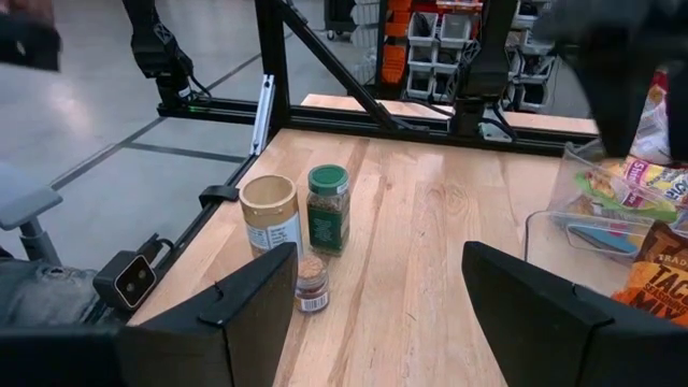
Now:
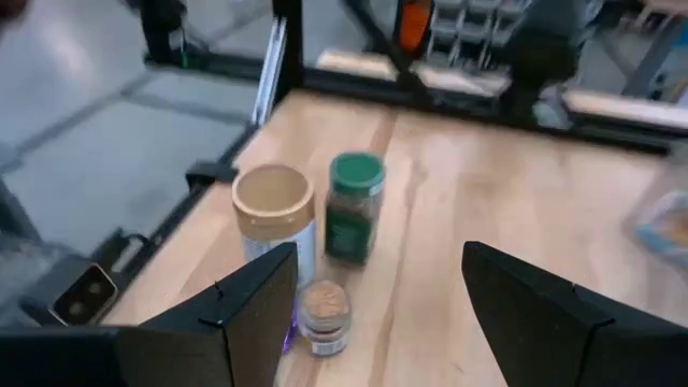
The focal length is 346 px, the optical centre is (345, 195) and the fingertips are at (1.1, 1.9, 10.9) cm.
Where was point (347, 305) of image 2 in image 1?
[324, 270]
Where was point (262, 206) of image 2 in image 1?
[261, 201]
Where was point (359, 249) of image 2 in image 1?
[335, 237]
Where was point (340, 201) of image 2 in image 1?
[316, 200]
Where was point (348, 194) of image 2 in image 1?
[322, 193]
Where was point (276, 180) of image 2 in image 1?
[270, 184]
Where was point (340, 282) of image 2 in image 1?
[321, 258]
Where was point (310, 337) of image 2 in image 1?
[298, 295]
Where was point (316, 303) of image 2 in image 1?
[302, 269]
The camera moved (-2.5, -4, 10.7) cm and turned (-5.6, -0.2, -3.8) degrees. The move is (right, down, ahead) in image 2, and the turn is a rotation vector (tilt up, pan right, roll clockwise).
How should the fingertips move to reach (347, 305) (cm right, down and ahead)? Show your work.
In image 1: (324, 270)
Lens distortion: small
Corrected for the turn = (324, 270) rotated by (5.6, 0.2, 3.8) degrees = (322, 234)
Shift in y = 234 - 305 = -71 px
Pixels from centre = 234 - 195 = 39 px
Depth = (focal length × move down - pixels from centre × move ahead) / shift = (346 × (-4) - 39 × 10.7) / (-71) = (-1384 - 417.3) / (-71) = -1801.3 / (-71) = 25.4 cm
Right of the camera = (x - centre x) × depth / focal length = (347 - 345) × 25.4 / 346 = 0.1 cm
Down from the camera = (y - centre y) × depth / focal length = (305 - 195) × 25.4 / 346 = 8.1 cm
Offset = (right, down, depth) - fingertips = (0.1, 8.1, 25.4) - (1.1, 1.9, 10.9) = (-1.0, 6.2, 14.5) cm
Would closing now pinch that exact spot? no
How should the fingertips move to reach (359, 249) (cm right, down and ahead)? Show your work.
In image 1: (335, 237)
Lens distortion: small
Corrected for the turn = (335, 237) rotated by (5.6, 0.2, 3.8) degrees = (335, 202)
Shift in y = 202 - 249 = -47 px
Pixels from centre = 202 - 195 = 7 px
Depth = (focal length × move down - pixels from centre × move ahead) / shift = (346 × (-4) - 7 × 10.7) / (-47) = (-1384 - 74.9) / (-47) = -1458.9 / (-47) = 31.0 cm
Right of the camera = (x - centre x) × depth / focal length = (359 - 345) × 31.0 / 346 = 1.3 cm
Down from the camera = (y - centre y) × depth / focal length = (249 - 195) × 31.0 / 346 = 4.8 cm
Offset = (right, down, depth) - fingertips = (1.3, 4.8, 31.0) - (1.1, 1.9, 10.9) = (0.2, 2.9, 20.1) cm
Would closing now pinch that exact spot? no
